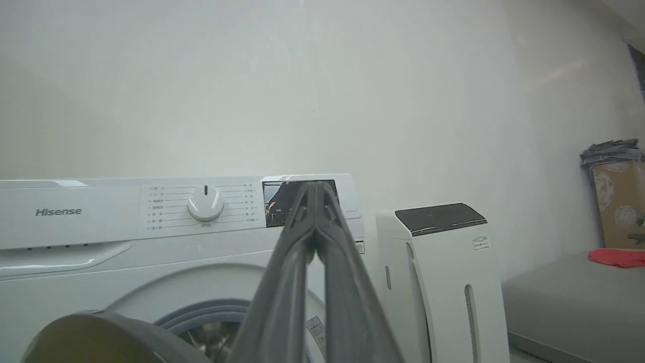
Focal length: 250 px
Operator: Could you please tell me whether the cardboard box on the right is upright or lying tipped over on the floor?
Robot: Upright
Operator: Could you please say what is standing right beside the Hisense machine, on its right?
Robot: A white, boxy appliance with a dark top panel stands next to it.
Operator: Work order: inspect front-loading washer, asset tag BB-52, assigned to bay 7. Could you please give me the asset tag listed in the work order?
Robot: BB-52
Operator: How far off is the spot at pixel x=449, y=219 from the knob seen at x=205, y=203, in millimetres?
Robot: About 754mm.
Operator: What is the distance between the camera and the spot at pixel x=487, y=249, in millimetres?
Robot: It's about 805mm away.
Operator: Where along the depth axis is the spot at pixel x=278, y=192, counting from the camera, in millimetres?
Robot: It's 471mm away.
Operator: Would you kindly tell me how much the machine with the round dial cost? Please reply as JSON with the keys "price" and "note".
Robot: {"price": null, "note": "The price can't be told from the photo."}
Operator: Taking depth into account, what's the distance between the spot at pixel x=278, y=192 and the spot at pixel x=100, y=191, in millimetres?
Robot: Around 281mm, point to point.
